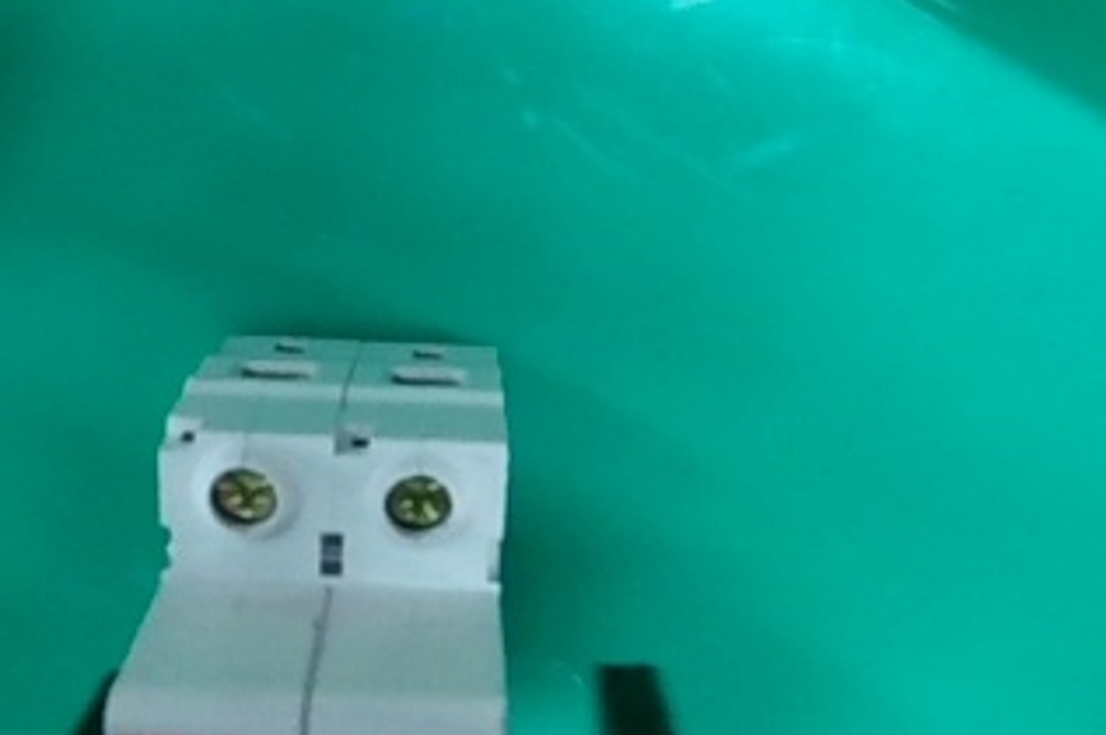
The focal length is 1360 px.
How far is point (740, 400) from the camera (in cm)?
17.9
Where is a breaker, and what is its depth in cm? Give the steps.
Position in the image: (306, 705)
Endpoints: (110, 707), (505, 707)
Apparent span = 505 - 110 = 395 px
True span: about 3.5 cm
Distance = focal length * true span / apparent span = 1360 * 3.5 / 395 = 12.1 cm
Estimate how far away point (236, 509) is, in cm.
13.8
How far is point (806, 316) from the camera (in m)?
0.176
